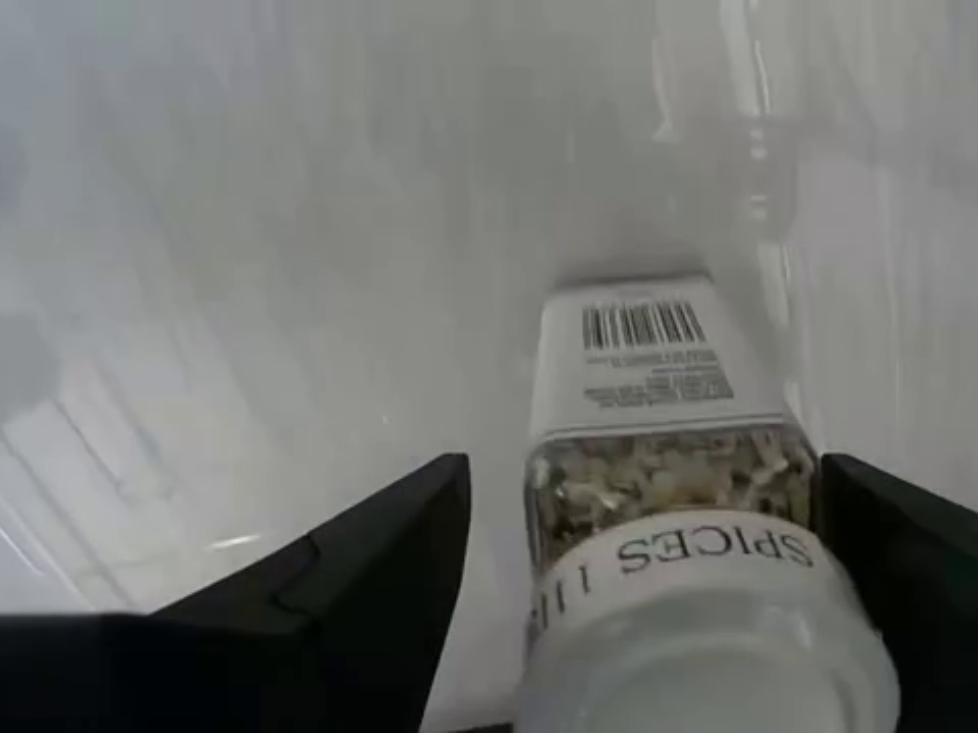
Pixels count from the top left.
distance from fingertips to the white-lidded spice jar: 4 cm
